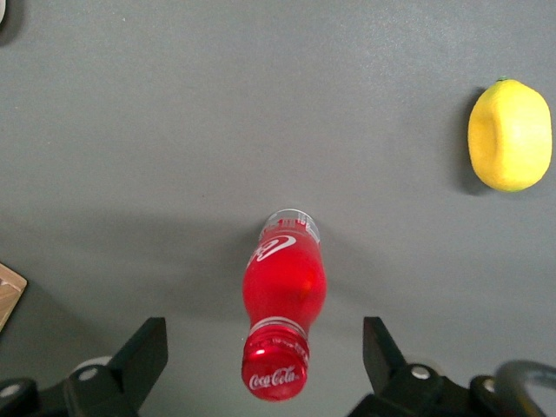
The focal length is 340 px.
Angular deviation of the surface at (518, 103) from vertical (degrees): 61 degrees
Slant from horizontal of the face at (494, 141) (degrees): 75 degrees
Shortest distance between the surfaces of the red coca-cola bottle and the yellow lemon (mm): 136 millimeters
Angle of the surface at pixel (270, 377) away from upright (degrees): 86 degrees
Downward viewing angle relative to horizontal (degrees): 78 degrees
